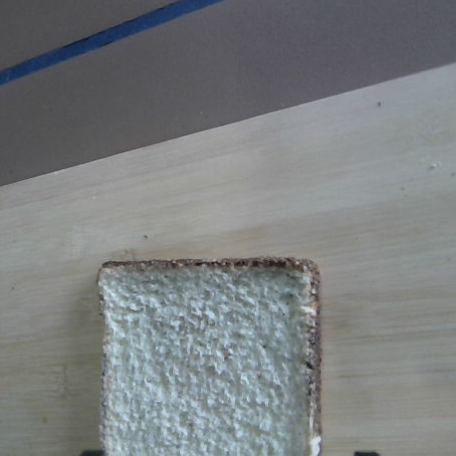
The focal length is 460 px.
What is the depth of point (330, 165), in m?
0.218
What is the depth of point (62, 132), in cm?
28.7
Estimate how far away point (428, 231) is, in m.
0.199
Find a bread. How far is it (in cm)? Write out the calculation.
Pixel: (211, 361)
Edges: (104, 359), (320, 356)
Apparent size = sqrt((320 - 104)^2 + (359 - 356)^2) = 216 px
True size: about 10.7 cm
Depth = focal length * true size / apparent size = 460 * 10.7 / 216 = 22.8 cm
